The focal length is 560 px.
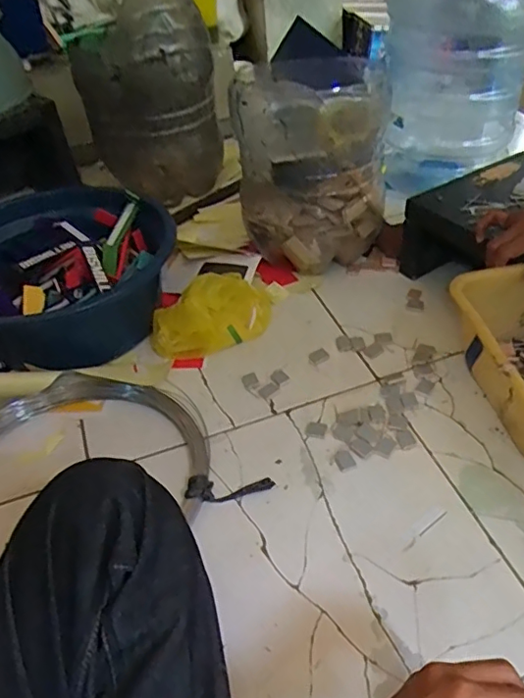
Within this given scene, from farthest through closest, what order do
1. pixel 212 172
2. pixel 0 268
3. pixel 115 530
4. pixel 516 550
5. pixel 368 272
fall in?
pixel 212 172, pixel 368 272, pixel 0 268, pixel 516 550, pixel 115 530

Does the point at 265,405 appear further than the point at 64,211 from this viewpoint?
No

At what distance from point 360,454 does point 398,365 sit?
16.3 centimetres

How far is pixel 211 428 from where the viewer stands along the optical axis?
0.72 meters

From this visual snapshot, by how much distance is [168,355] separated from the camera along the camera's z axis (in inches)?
32.31

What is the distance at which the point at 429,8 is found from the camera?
1.00m

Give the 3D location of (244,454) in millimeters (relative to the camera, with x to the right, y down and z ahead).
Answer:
(-21, 133, 691)

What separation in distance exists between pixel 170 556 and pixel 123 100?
34.48 inches

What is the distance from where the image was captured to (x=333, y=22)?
1.45 metres

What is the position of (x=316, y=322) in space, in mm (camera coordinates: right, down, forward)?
(83, -39, 849)

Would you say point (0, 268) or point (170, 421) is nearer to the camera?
point (170, 421)

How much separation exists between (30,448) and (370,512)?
1.403 feet

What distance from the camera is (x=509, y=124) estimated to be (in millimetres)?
1029

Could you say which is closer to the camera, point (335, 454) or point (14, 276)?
point (335, 454)

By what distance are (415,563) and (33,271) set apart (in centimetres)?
70.2

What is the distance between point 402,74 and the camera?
1091 millimetres

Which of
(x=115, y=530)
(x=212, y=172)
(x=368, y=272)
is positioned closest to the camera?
(x=115, y=530)

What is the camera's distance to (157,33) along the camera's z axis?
3.302 feet

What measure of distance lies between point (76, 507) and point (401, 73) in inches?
39.78

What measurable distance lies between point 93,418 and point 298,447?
0.28 metres

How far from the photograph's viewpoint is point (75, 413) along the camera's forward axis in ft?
2.52

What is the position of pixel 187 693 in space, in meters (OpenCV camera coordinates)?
(-0.051, 0.238, 0.371)

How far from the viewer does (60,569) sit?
38.1cm
